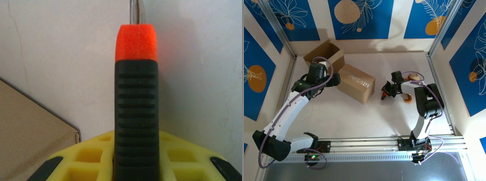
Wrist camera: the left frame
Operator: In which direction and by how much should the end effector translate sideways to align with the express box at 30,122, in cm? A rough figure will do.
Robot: For the express box at 30,122: 9 cm to the left.
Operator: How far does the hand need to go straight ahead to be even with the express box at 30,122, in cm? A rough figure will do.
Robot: Something like 4 cm.
